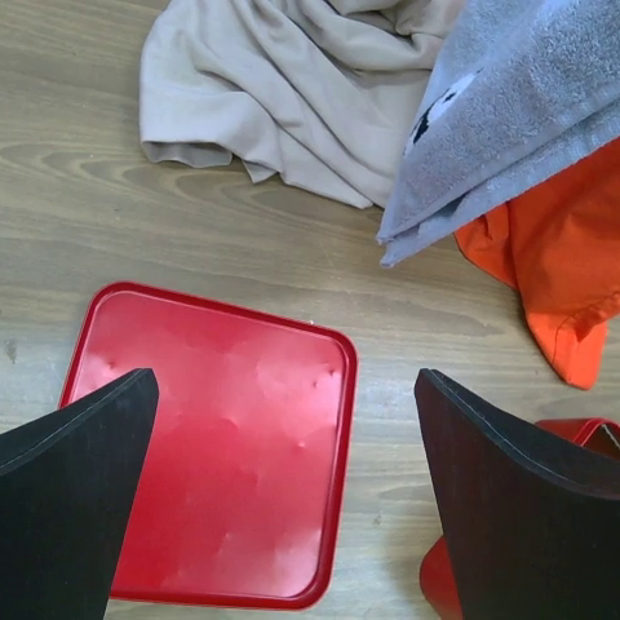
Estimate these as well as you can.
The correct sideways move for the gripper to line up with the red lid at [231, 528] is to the left.
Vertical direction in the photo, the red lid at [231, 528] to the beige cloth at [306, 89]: up.
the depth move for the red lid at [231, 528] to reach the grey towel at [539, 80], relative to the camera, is closer
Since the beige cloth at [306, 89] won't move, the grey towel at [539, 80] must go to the left in the image to meet it.
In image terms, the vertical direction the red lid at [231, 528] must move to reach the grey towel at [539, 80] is up.
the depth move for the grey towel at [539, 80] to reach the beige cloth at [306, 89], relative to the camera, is farther
